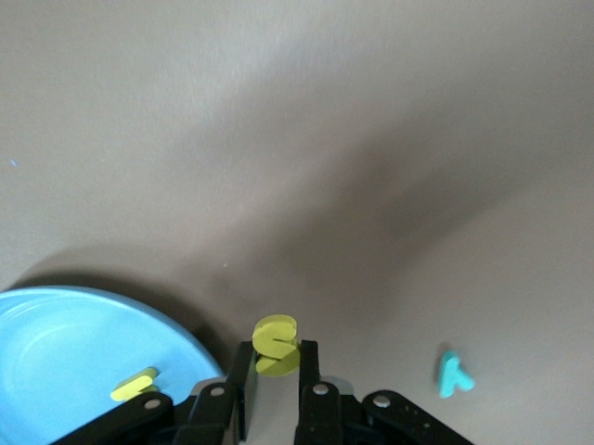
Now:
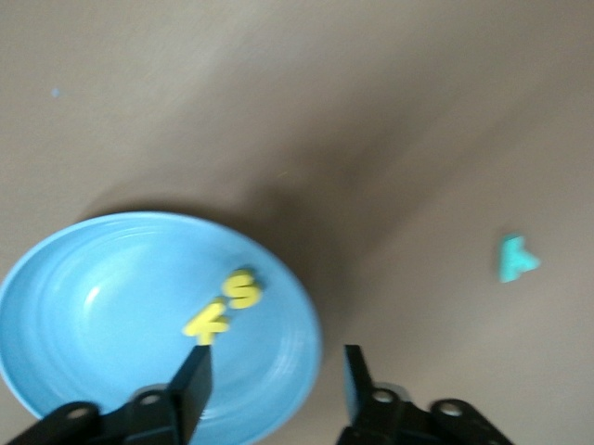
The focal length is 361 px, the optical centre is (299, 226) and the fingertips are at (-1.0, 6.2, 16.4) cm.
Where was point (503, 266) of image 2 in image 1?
[443, 381]
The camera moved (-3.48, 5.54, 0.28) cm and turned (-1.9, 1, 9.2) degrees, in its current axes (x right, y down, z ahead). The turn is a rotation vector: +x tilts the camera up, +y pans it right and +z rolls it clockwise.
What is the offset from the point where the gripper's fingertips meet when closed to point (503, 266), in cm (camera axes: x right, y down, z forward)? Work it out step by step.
In image 1: (443, 381)
Lens distortion: small
Corrected for the turn = (443, 381) rotated by (1.9, -1, -9.2) degrees = (456, 342)
Shift in y = 342 − 266 = 76 px
Pixels from centre = 342 − 226 = 116 px
Depth = (focal length × move down − pixels from centre × move ahead) / shift = (361 × 5.54 − 116 × 0.28) / 76 = (1999.94 − 32.48) / 76 = 1967.46 / 76 = 25.9 cm
Right of the camera ≈ 14.8 cm
Down from the camera ≈ 2.9 cm
From the fingertips = (right, down, depth) − fingertips = (14.8, 2.9, 25.9) − (-1.0, 6.2, 16.4) = (15.8, -3.3, 9.5) cm
Would closing now pinch that exact spot? no
